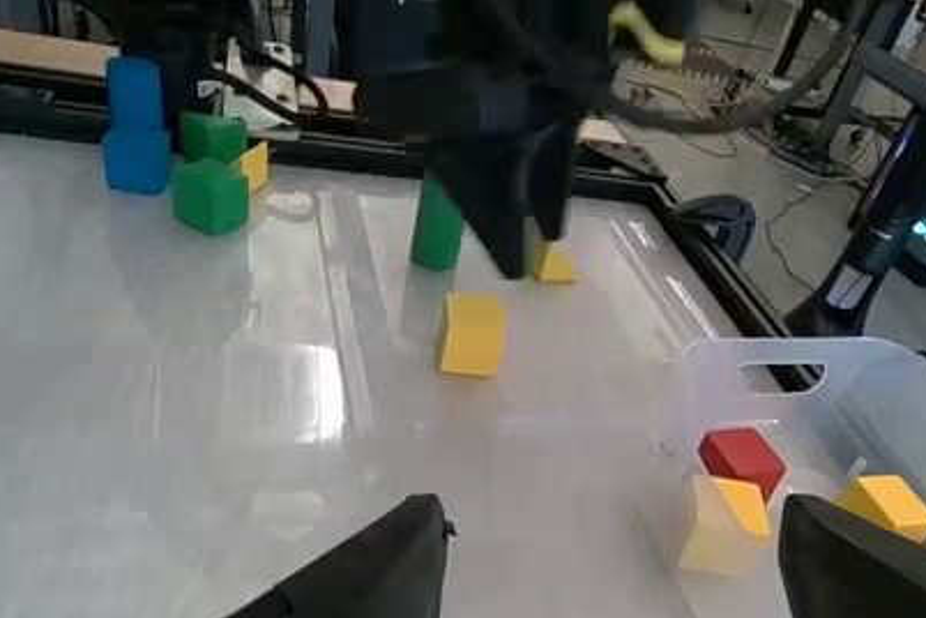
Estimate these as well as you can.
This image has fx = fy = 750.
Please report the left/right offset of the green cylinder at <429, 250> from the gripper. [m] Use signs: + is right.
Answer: -0.076
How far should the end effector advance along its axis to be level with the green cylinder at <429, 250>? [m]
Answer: 0.378
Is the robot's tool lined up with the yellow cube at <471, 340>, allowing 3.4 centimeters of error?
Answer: No.
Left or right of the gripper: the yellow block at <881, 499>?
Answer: right
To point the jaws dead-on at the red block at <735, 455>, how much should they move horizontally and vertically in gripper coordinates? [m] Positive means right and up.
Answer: (0.082, -0.085)
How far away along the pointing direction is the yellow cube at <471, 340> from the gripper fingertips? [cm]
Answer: 28.2
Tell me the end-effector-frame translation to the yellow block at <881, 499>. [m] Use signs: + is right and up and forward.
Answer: (0.151, -0.105, 0.215)
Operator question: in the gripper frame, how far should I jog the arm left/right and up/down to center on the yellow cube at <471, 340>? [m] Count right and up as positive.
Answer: (-0.043, -0.047)
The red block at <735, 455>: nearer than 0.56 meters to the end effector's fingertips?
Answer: Yes.
